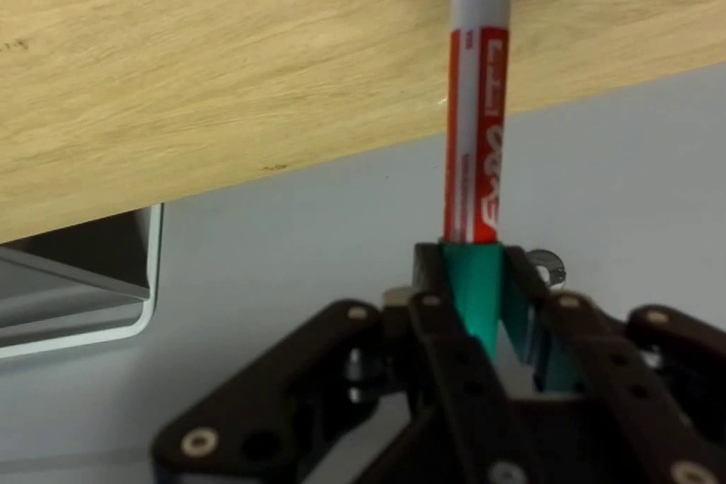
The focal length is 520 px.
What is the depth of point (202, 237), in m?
1.009
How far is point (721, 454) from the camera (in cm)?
7.3
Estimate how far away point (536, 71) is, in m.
0.440
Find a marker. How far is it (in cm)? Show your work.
Location: (486, 83)
Opposite edges: (448, 108), (504, 110)
Span in pixels = sqrt((504 - 448)^2 + (110 - 108)^2) = 56 px
Actual span: about 1.7 cm
Depth = focal length * actual span / span in pixels = 520 * 1.7 / 56 = 15.8 cm
